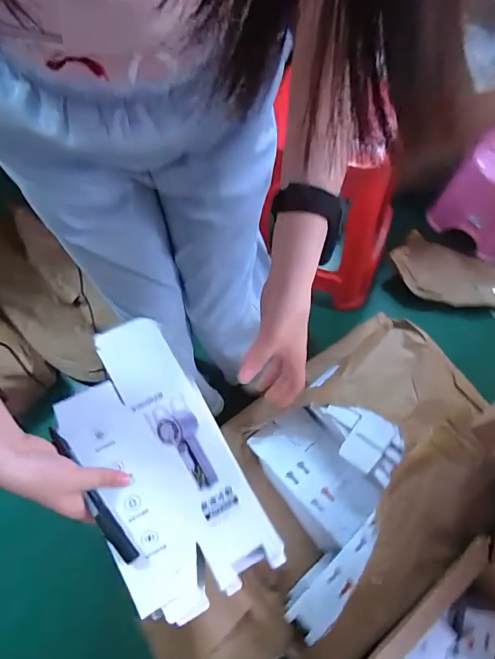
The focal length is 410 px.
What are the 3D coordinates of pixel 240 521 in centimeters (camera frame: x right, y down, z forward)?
(-0.7, 19.0, 38.4)

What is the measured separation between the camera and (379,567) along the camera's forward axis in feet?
2.206

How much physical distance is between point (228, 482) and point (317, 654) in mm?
523

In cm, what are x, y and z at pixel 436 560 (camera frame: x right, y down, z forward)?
(34.4, 42.1, 66.8)

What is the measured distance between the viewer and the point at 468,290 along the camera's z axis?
1165 millimetres

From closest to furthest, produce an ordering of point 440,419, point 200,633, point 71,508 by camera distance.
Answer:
1. point 71,508
2. point 200,633
3. point 440,419

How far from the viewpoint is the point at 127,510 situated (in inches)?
15.24

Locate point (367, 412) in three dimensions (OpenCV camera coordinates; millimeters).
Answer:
(230, 161, 750)

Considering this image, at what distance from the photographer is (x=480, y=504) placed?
68.5 cm

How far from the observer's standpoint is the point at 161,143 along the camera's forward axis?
0.457 metres

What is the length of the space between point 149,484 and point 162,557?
0.071m

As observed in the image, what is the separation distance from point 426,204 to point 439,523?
96.9 centimetres

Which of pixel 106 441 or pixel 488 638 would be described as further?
pixel 488 638

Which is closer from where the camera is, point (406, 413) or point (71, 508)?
point (71, 508)

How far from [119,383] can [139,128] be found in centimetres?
25.3

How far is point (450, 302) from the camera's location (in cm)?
117.0

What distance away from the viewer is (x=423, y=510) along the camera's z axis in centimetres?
70.4

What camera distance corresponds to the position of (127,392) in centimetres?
45.1

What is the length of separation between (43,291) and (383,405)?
1.002 metres

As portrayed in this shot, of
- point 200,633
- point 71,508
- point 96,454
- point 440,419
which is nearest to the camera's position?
point 71,508

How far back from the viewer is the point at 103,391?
0.454 meters

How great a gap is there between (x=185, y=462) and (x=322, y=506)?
1.464ft

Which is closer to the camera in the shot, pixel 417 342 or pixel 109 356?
pixel 109 356
